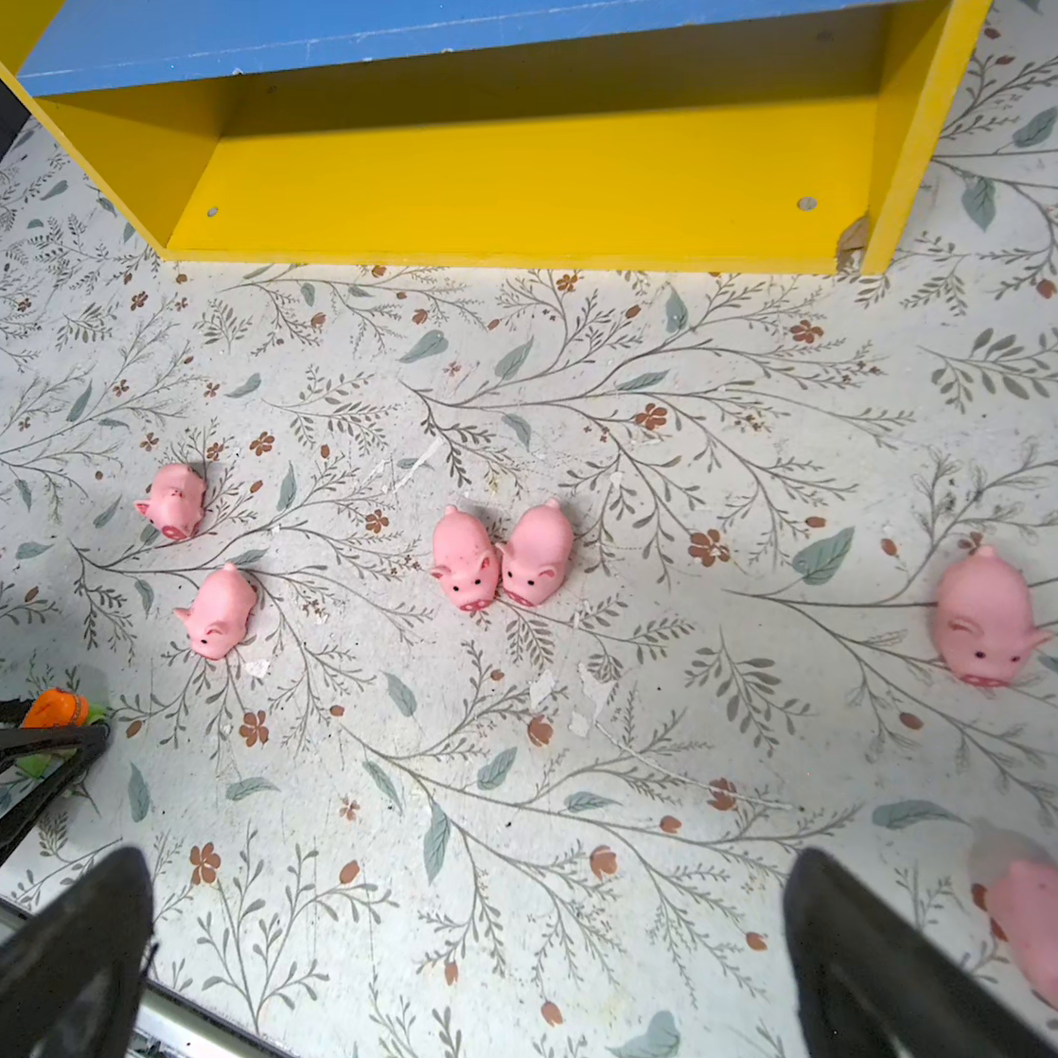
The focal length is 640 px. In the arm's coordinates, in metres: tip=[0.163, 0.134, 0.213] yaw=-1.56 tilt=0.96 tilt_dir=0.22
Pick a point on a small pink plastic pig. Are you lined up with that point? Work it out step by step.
Small pink plastic pig: at (984, 630)
Where the gripper would land if lowered straight down: (599, 862)
Gap right in the image ≈ 0.157 m
Gap up in the image ≈ 0.073 m
Image right, in the arm's axes = (cos(yaw), sin(yaw)) = (cos(-1.56), sin(-1.56)) = (0.011, -1.000)
Image up, in the arm's axes = (-sin(yaw), cos(yaw)) = (1.000, 0.011)
Move = gap right × image right + gap up × image up = 0.157 × (0.011, -1.000) + 0.073 × (1.000, 0.011) = (0.075, -0.156) m
Goal = tip + move = (0.163, 0.134) + (0.075, -0.156) = (0.238, -0.022) m
Distance to move = √(0.075² + (-0.156)²) = 0.173 m
Lined up (within 0.02 m)? 0.173 ≥ 0.02, so no
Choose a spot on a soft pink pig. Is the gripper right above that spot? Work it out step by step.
Soft pink pig: at (536, 551)
Where the gripper would land if lowered straight down: (599, 862)
Gap right in the image ≈ -0.015 m
Gap up in the image ≈ 0.126 m
Image right, in the arm's axes = (cos(yaw), sin(yaw)) = (cos(-1.56), sin(-1.56)) = (0.011, -1.000)
Image up, in the arm's axes = (-sin(yaw), cos(yaw)) = (1.000, 0.011)
Move = gap right × image right + gap up × image up = -0.015 × (0.011, -1.000) + 0.126 × (1.000, 0.011) = (0.126, 0.016) m
Goal = tip + move = (0.163, 0.134) + (0.126, 0.016) = (0.289, 0.150) m
Distance to move = √(0.126² + 0.016²) = 0.127 m
Lined up (within 0.02 m)? 0.127 ≥ 0.02, so no
